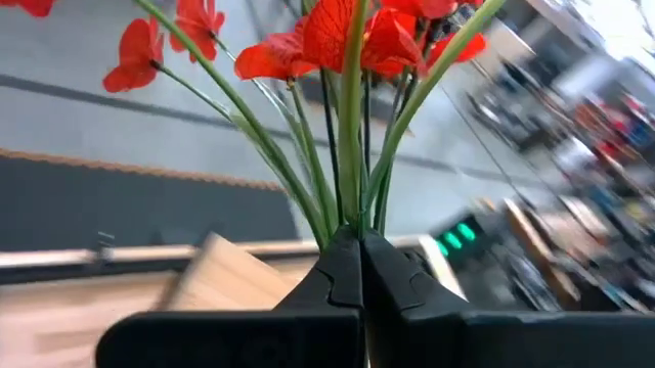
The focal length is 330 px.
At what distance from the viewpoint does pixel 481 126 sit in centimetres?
559.8

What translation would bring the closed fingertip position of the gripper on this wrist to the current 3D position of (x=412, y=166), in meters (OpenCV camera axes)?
(0.840, -0.231, 3.271)

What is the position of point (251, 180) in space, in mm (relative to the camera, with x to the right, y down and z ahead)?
(-475, -39, 2018)

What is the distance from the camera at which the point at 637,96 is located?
465.0 cm

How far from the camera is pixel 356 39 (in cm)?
10.6

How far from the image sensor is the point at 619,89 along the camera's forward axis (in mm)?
4759

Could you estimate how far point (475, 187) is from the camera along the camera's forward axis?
3916mm

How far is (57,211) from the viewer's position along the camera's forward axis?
127.2 cm

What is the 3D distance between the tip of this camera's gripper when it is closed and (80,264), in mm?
537

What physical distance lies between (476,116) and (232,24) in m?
4.375

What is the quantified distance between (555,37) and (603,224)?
4095 millimetres

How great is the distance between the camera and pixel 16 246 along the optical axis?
3.686ft

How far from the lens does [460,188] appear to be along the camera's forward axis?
12.019 feet

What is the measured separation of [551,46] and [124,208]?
19.734 ft

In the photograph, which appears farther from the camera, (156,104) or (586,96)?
(586,96)

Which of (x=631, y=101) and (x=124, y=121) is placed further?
(x=631, y=101)

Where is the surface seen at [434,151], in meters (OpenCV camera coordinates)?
(1.235, -0.413, 3.899)

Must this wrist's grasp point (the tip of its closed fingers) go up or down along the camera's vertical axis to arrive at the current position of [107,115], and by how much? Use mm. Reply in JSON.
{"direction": "up", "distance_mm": 394}

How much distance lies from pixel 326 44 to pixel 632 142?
6300 mm

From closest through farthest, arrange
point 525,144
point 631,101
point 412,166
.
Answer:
point 412,166, point 631,101, point 525,144

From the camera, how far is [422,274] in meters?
0.073

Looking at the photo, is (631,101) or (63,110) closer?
(63,110)

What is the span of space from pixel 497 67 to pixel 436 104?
4.662ft

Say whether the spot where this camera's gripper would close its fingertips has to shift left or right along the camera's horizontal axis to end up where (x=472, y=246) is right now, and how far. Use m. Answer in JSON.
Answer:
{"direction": "right", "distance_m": 0.945}

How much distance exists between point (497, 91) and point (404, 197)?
3909mm

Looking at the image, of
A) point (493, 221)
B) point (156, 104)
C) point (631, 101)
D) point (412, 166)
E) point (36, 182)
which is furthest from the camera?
point (631, 101)

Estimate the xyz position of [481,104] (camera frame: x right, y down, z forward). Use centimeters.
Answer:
(267.8, -144.9, 581.3)
